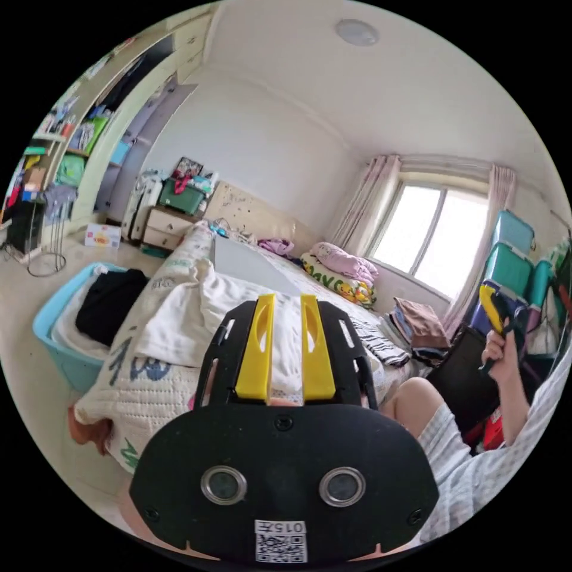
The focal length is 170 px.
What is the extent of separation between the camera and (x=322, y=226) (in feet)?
10.17

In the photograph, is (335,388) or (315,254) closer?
(335,388)

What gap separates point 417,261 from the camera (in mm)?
1950

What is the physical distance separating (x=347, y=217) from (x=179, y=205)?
8.984 feet

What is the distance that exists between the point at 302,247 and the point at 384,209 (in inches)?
63.89

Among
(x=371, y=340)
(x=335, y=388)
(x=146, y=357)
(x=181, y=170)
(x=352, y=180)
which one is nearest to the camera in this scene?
(x=335, y=388)

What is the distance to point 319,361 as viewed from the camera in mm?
73

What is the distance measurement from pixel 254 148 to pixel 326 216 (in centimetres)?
182.1

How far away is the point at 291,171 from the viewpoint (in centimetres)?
241.4

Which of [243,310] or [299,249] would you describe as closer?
[243,310]

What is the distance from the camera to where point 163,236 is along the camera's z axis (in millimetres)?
1522

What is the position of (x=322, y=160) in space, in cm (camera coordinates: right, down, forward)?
(62.4, -240.5, 249.8)

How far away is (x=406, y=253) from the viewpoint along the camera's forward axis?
7.038 feet

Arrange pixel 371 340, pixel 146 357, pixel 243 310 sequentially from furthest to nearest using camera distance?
pixel 371 340, pixel 146 357, pixel 243 310

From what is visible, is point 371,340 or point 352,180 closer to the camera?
point 371,340

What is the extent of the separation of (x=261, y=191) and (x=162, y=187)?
4.863 feet

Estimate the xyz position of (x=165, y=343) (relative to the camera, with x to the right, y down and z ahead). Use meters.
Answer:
(-0.179, 0.077, 0.197)

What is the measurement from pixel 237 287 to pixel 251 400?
1.521 ft

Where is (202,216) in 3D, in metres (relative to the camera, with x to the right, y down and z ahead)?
(-1.235, -1.064, 2.077)

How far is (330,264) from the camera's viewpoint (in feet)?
6.76

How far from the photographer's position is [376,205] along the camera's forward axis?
7.655 ft

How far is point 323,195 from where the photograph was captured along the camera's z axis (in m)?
2.83

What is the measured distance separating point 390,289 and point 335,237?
4.674ft
